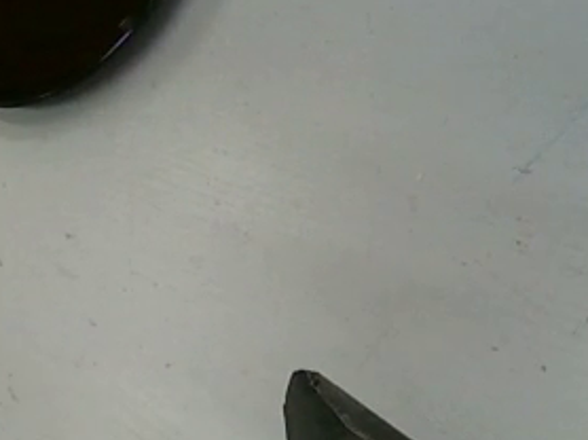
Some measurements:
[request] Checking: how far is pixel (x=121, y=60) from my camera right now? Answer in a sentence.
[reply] The distance from the camera to pixel (x=121, y=60) comes out to 33.3 centimeters.
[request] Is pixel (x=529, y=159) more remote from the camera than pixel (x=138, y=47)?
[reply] No.
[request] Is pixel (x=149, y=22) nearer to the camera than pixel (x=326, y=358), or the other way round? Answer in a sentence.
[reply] In the depth comparison of pixel (x=326, y=358) and pixel (x=149, y=22), the closer one is pixel (x=326, y=358).
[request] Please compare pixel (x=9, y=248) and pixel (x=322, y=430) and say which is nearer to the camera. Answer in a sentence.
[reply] When pixel (x=9, y=248) and pixel (x=322, y=430) are compared by distance to the camera, the closer is pixel (x=322, y=430).
